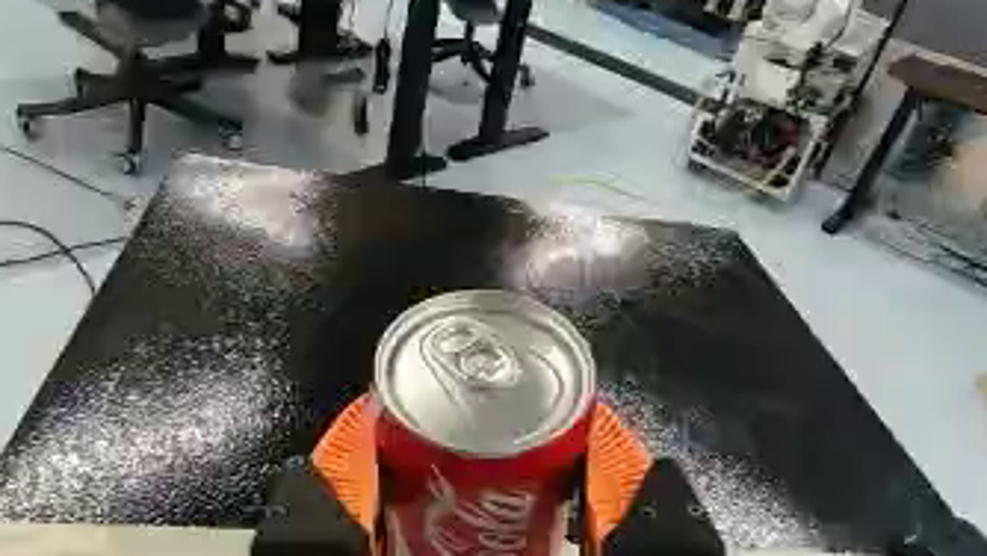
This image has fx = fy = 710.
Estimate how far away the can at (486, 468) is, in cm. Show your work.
Physical size ≈ 3.7 cm
Edges: (382, 468), (574, 468)
Apparent size = 574 - 382 = 192 px
Depth = focal length · physical size / apparent size = 710 · 3.7 / 192 = 13.7 cm
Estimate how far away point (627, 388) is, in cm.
41.3
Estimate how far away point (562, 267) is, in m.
0.512
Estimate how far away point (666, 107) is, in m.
3.744
